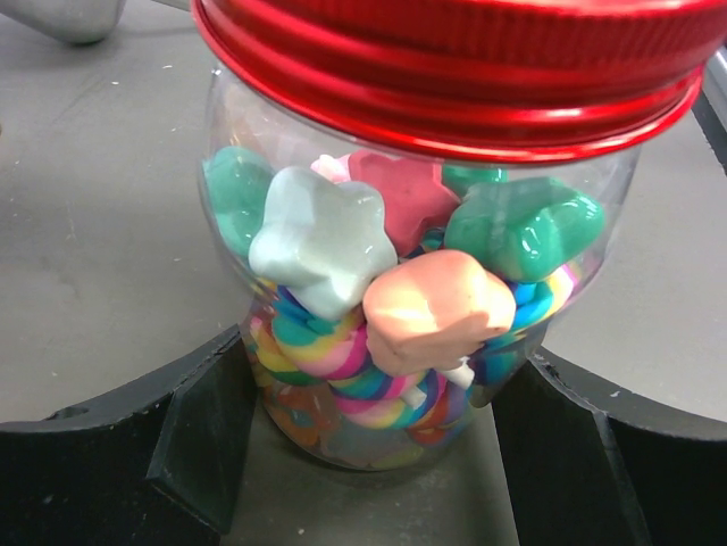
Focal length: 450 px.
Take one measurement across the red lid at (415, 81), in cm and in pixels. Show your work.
Actual span: about 6.1 cm
Endpoints: (244, 81), (700, 81)
Span in pixels = 700 - 244 = 456 px
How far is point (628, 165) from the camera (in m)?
0.228
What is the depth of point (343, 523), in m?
0.124
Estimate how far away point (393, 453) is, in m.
0.112
